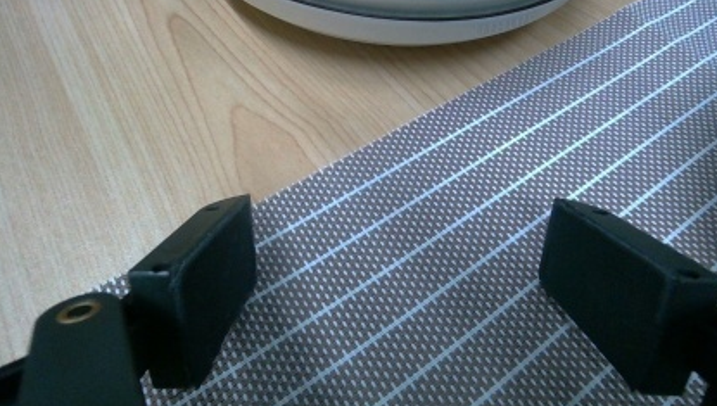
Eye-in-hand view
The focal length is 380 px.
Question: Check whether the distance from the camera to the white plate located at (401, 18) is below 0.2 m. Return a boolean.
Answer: true

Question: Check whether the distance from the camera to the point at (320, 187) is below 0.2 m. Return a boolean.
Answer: true

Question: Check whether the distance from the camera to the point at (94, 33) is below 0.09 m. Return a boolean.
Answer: false

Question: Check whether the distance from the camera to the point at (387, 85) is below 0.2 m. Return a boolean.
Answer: true

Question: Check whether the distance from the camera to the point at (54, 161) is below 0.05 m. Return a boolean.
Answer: false

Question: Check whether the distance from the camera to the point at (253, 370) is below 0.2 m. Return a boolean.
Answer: true

